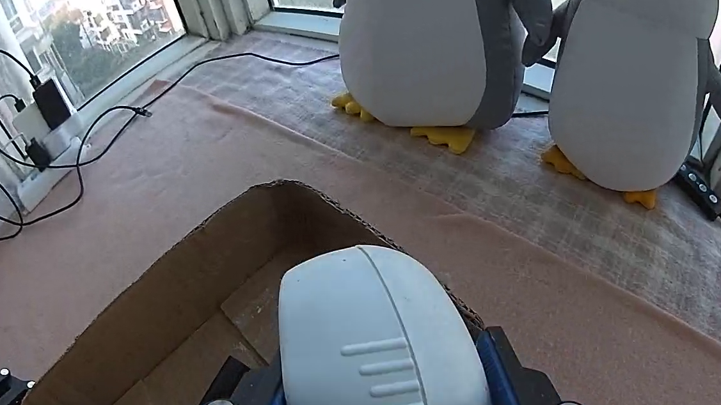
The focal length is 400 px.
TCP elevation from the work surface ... 99 mm
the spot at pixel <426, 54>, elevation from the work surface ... 79 mm
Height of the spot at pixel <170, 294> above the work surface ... 40 mm
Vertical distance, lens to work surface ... 223 mm
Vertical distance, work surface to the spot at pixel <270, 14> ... 21 mm
